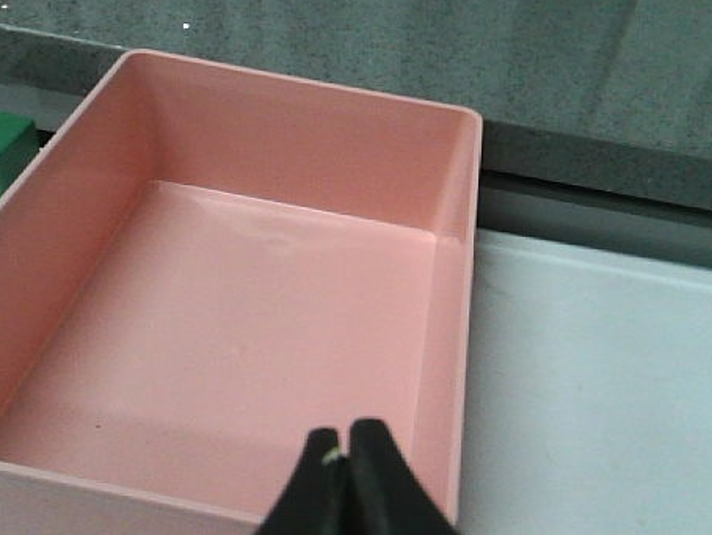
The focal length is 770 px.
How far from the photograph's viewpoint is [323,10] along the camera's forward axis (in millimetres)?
617

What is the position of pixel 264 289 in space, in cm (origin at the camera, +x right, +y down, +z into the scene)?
(-6.0, 1.4, 50.3)

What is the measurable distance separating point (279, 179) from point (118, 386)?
0.200m

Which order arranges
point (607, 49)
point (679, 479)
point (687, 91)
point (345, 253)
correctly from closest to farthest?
point (679, 479), point (345, 253), point (687, 91), point (607, 49)

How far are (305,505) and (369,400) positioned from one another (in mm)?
364

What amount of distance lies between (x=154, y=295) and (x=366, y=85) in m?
0.203

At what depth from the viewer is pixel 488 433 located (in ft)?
1.460

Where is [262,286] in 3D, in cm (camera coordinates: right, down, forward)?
(-6.1, 1.2, 50.5)

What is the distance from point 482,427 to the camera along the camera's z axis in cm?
44.8

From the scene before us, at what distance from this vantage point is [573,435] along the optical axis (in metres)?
0.453

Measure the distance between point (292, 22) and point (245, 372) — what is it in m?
0.286

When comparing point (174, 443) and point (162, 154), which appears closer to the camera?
point (174, 443)

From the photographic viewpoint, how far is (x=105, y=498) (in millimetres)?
283

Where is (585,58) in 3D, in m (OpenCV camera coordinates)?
(0.180, -0.163, 0.612)

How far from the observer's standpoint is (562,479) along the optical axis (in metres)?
0.429

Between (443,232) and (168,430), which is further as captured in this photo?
(443,232)

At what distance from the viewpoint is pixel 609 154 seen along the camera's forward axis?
0.526m

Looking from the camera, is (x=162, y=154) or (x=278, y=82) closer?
(x=278, y=82)

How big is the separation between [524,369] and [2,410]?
0.303 meters

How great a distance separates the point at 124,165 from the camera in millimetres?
520

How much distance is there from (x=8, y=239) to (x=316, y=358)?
0.183 meters

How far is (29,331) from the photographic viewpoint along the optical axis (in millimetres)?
425

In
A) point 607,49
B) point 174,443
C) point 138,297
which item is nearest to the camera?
point 174,443
